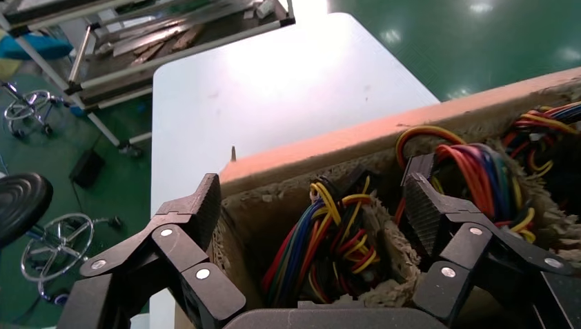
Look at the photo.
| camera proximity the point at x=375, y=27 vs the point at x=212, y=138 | point at x=212, y=138 |
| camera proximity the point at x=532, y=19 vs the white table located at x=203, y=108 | white table located at x=203, y=108 |
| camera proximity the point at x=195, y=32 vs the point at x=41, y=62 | point at x=41, y=62 |
